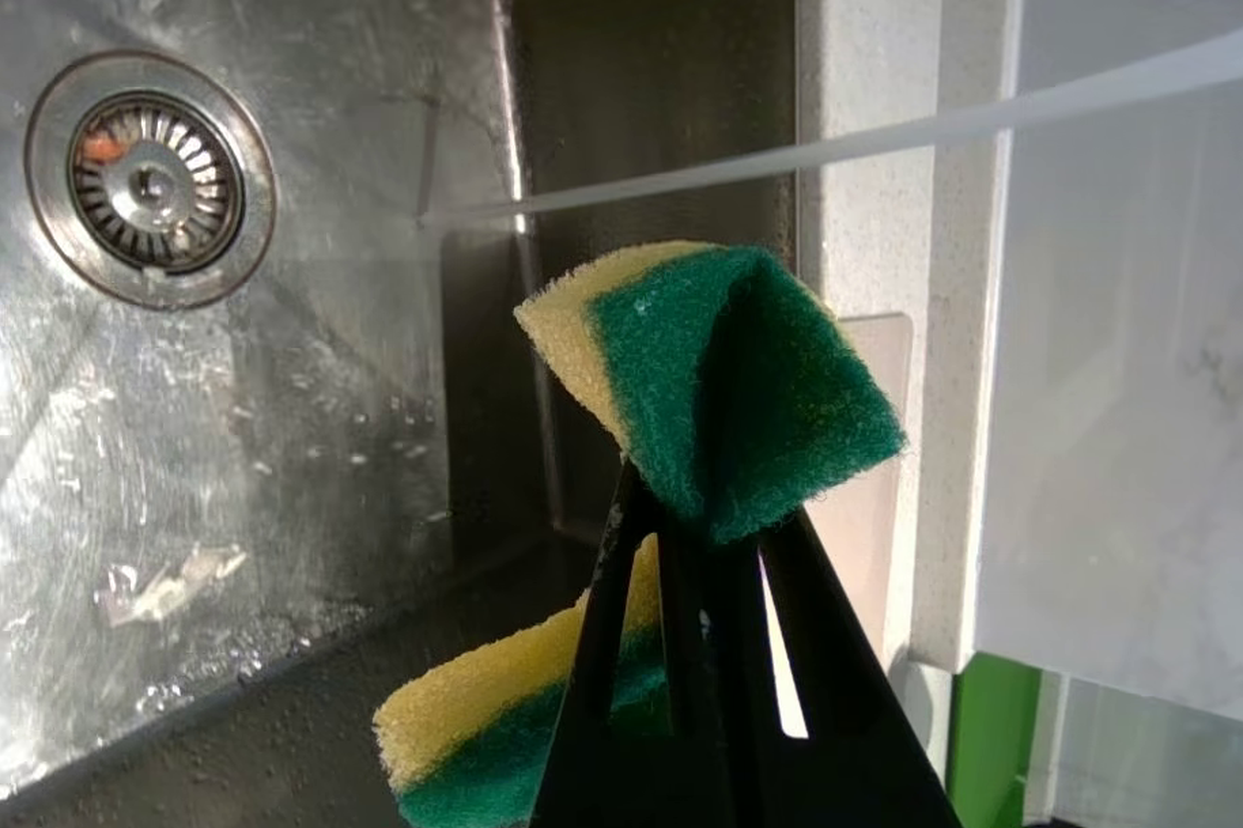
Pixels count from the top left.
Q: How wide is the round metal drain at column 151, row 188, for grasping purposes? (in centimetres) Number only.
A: 11.4
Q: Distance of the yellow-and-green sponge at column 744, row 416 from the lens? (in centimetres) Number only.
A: 10.8
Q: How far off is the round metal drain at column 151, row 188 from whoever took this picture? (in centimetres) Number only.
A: 43.0
